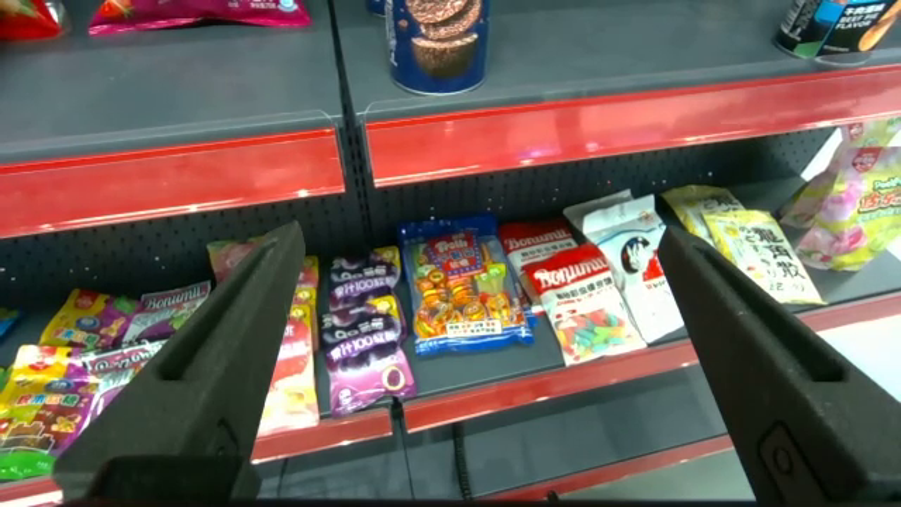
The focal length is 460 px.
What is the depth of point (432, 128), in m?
0.286
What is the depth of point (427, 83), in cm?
29.5
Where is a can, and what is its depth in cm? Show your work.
Pixel: (437, 27)
Edges: (389, 47), (486, 47)
Span in pixels = 486 - 389 = 97 px
Actual span ≈ 6.1 cm
Distance = focal length × actual span / span in pixels = 460 × 6.1 / 97 = 28.9 cm
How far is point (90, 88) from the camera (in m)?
0.311
